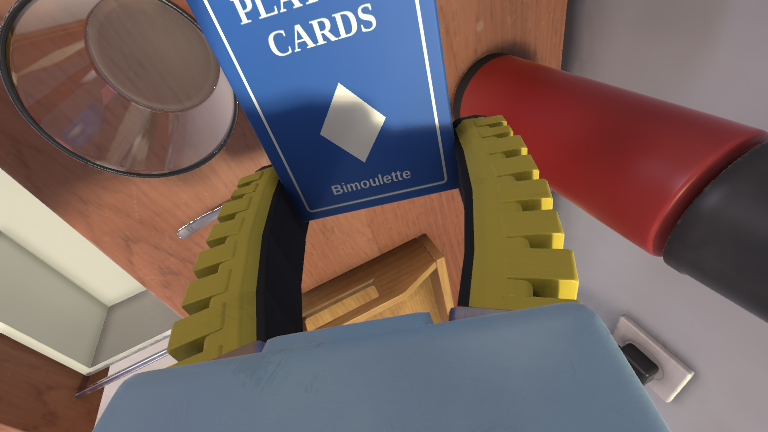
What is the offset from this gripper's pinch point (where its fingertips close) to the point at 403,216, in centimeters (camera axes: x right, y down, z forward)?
(2.5, 1.7, 22.5)

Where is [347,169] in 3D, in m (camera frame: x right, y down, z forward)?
(-0.013, -0.017, 0.124)

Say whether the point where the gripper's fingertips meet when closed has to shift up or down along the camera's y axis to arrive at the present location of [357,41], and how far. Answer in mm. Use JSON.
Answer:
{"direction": "up", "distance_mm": 35}

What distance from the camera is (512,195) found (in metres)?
0.09

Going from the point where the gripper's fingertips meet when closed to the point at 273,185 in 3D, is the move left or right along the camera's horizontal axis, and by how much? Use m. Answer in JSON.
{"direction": "left", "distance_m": 0.037}

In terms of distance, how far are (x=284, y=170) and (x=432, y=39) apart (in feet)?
0.22

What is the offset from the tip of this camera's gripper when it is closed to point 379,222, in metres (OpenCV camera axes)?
(-0.001, 0.023, 0.216)

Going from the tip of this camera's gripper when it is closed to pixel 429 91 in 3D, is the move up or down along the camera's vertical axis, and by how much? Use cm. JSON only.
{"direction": "up", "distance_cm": 2.3}

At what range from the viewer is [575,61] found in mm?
331

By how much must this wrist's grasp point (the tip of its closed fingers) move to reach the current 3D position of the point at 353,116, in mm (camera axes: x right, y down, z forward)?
(-6, -17, -28)

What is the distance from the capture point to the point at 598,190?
191mm

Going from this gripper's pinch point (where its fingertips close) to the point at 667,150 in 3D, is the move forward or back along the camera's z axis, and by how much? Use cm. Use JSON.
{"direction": "forward", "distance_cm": 2.4}

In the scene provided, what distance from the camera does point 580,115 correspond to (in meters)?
0.20

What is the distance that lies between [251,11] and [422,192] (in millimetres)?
80

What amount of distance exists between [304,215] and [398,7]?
8.1 cm

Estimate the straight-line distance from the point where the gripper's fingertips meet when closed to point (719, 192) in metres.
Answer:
0.15

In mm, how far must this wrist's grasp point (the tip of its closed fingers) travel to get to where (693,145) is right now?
151

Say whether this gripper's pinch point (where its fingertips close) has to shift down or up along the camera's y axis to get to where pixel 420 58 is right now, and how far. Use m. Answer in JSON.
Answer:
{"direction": "up", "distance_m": 0.031}

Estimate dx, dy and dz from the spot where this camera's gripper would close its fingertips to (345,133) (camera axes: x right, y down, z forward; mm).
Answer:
(-9, -12, -24)

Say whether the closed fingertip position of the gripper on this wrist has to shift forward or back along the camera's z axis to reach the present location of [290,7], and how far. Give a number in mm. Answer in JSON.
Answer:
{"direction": "back", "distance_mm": 47}
